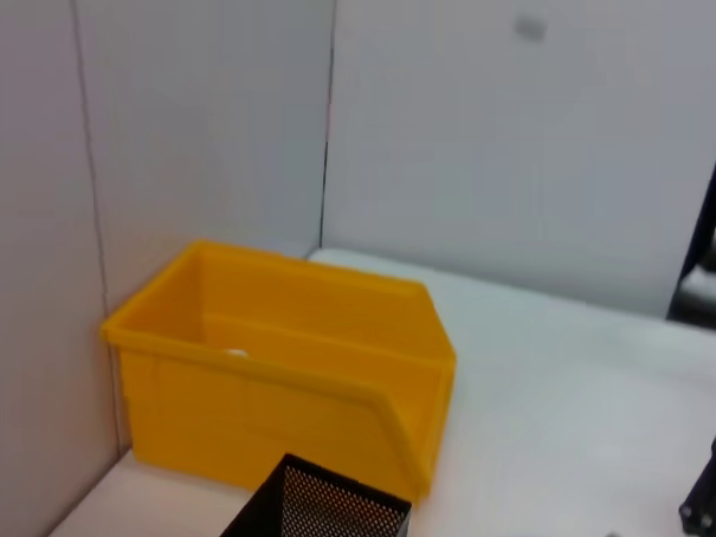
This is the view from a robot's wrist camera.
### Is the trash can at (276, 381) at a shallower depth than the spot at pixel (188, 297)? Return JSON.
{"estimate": true}

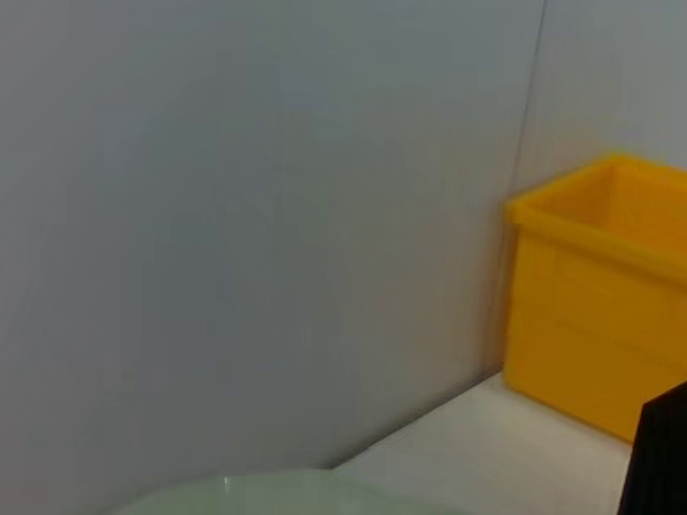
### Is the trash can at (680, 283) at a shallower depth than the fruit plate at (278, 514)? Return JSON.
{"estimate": false}

